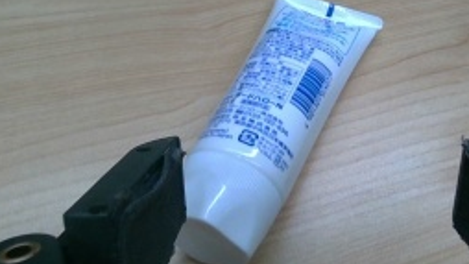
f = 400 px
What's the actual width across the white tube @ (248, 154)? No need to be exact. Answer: 4 centimeters or so.
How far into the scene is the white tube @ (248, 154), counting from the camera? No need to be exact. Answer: 14 centimeters from the camera.
